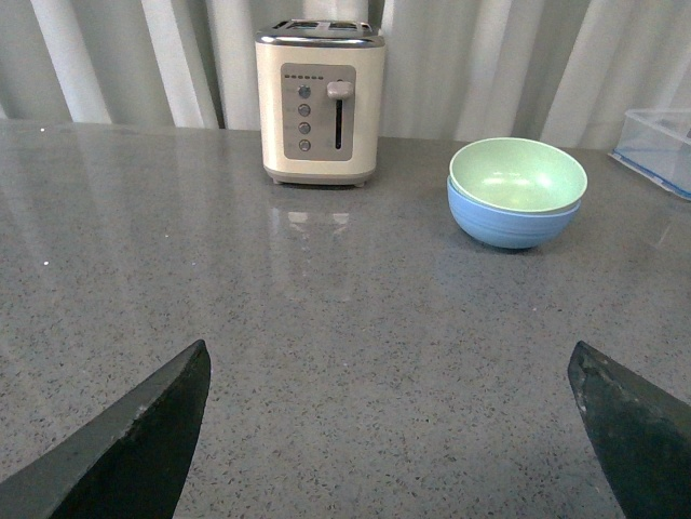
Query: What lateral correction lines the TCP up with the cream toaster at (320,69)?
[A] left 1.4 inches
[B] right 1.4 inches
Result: A
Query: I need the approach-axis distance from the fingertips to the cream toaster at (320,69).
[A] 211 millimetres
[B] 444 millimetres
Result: B
